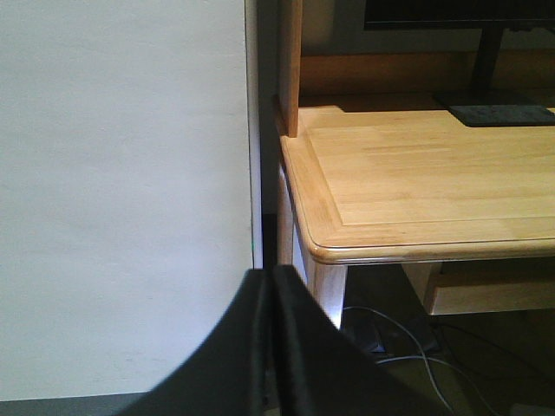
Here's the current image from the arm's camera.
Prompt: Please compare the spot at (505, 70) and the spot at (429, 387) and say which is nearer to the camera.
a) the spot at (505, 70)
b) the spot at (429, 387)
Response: a

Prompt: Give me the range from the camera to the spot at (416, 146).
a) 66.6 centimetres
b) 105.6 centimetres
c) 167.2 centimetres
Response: a

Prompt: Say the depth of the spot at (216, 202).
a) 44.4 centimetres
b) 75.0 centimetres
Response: b

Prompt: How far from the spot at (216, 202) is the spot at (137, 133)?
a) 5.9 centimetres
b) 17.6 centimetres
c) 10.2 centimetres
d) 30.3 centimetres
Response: b

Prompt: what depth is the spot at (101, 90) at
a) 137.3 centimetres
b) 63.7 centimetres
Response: b

